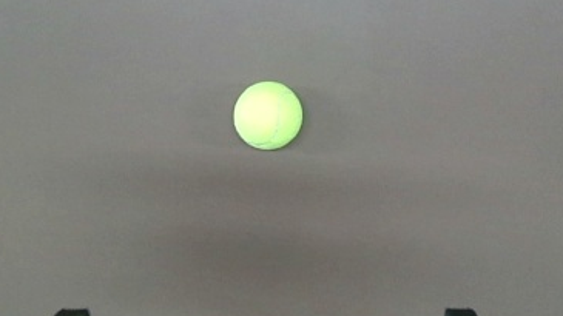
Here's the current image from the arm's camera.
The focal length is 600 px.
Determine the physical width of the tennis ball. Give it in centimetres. approximately 6.5 cm
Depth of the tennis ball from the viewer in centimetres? approximately 56.2 cm
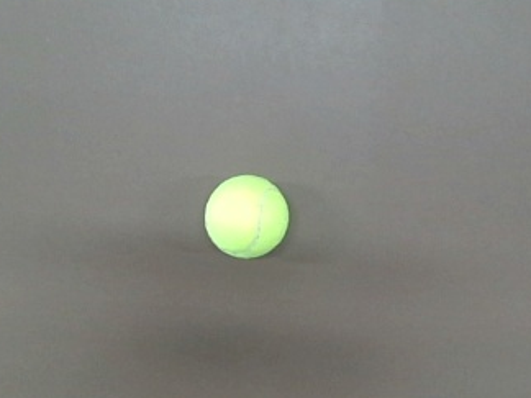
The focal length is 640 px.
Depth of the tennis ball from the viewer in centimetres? approximately 48.8 cm
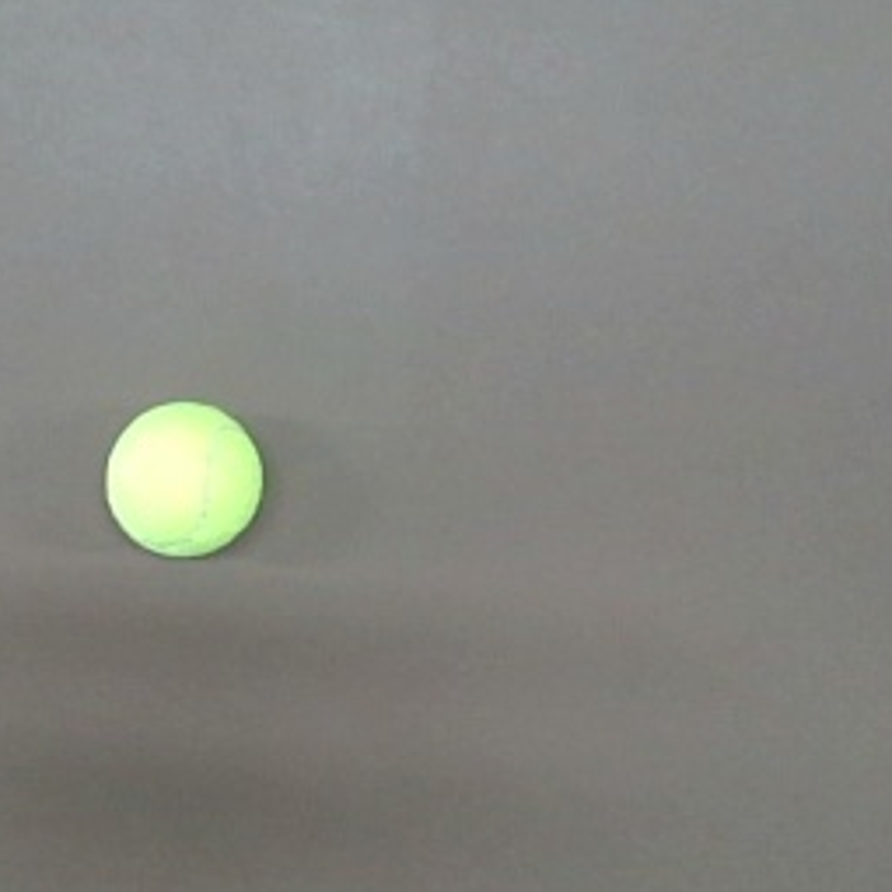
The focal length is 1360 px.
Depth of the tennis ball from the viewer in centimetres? approximately 56.1 cm
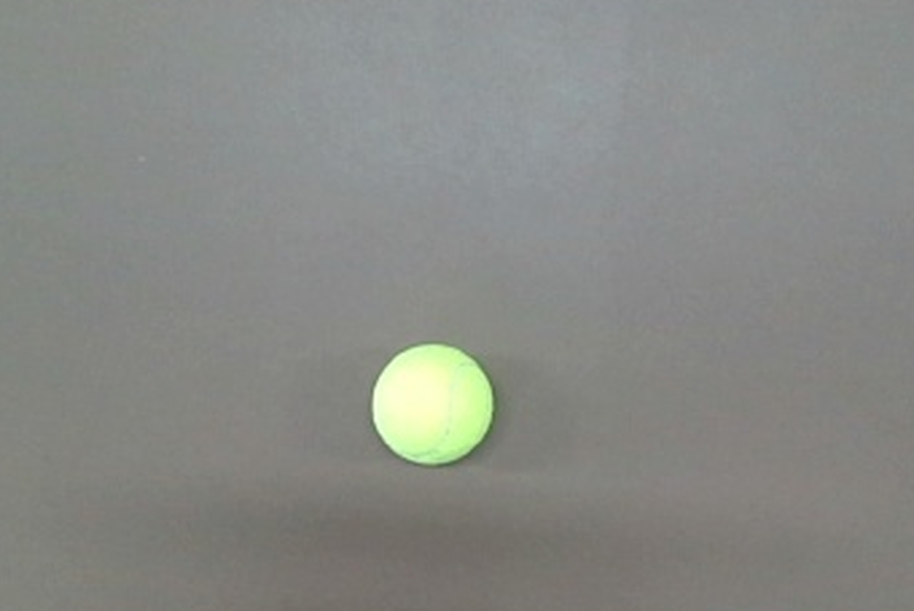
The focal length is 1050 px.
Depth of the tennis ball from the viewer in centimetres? approximately 55.7 cm
